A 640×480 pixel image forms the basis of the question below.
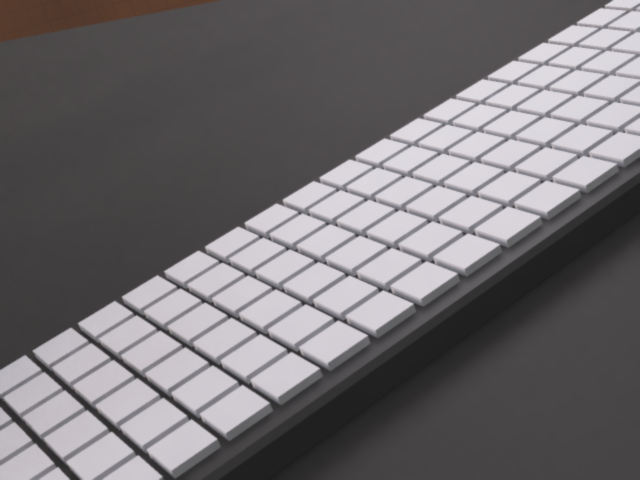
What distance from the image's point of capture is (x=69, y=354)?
40.3 cm

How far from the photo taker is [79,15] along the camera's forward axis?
3.230m

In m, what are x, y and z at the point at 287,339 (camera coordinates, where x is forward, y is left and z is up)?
(0.365, 0.010, -0.032)

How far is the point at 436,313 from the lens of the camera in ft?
1.170

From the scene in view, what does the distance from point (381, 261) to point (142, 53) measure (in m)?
0.429

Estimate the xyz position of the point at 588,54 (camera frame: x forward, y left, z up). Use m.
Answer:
(0.489, -0.115, 0.079)

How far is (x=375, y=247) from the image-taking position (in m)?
0.399

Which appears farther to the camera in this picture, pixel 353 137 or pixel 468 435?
pixel 353 137

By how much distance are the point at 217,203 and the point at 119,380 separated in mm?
157

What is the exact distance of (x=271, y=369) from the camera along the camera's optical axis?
0.352 meters

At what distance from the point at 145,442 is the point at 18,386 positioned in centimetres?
7.7

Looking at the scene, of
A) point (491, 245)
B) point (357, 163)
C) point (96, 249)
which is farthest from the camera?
point (96, 249)

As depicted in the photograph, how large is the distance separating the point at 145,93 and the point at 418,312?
0.377 metres

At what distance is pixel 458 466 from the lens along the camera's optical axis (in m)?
0.313

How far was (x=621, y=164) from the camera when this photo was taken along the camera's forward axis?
0.401 m

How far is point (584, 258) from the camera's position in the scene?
0.384 meters

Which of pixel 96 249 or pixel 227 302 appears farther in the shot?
pixel 96 249

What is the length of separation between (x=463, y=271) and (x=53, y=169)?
0.324 metres

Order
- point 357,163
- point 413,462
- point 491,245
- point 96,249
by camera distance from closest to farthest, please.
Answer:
point 413,462 → point 491,245 → point 357,163 → point 96,249

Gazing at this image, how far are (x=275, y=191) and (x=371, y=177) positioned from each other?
0.072m

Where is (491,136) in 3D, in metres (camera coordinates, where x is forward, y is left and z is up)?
(0.448, -0.067, 0.041)

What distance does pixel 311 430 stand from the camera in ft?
1.102

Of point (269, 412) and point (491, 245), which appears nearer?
point (269, 412)
